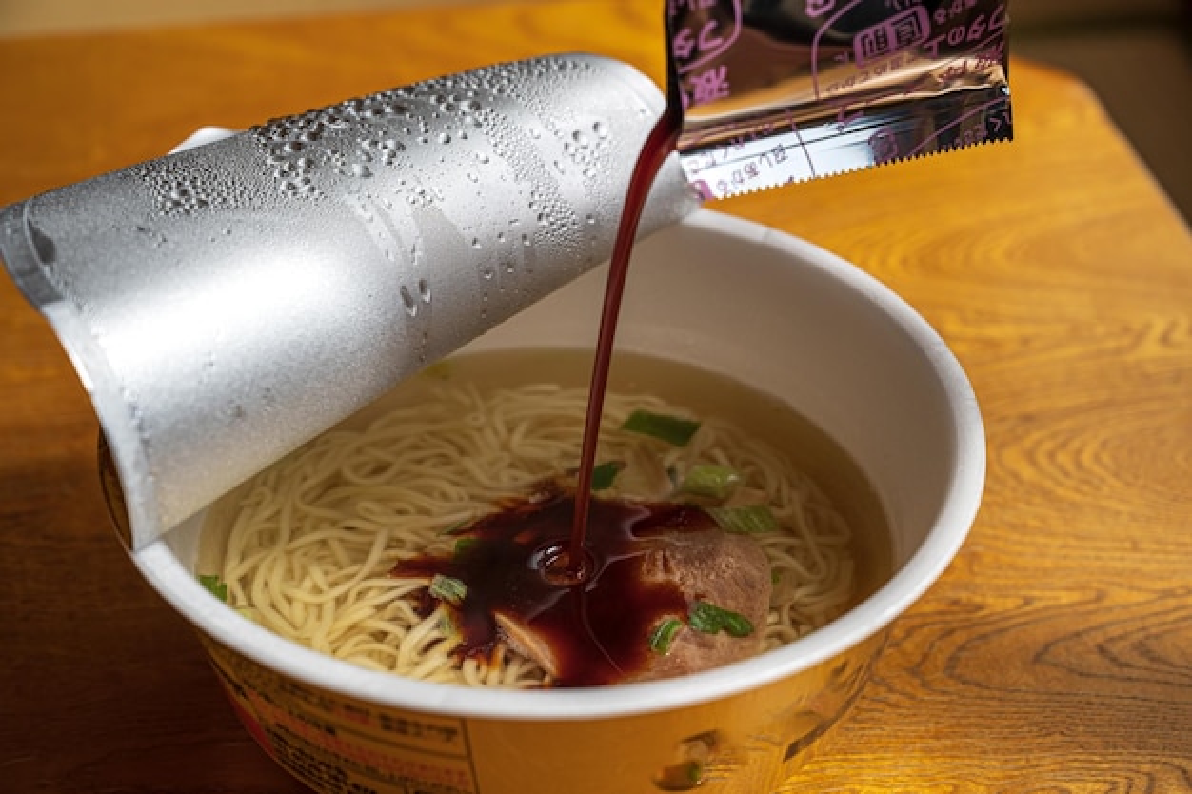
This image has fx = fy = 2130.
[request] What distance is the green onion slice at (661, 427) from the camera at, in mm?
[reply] 375
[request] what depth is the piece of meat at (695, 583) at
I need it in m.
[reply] 0.331
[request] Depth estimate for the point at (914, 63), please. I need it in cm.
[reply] 30.2
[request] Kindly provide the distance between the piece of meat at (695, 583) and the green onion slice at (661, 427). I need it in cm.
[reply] 5.0
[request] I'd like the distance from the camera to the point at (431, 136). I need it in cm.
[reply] 33.1
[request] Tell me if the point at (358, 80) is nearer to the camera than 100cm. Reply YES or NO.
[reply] YES
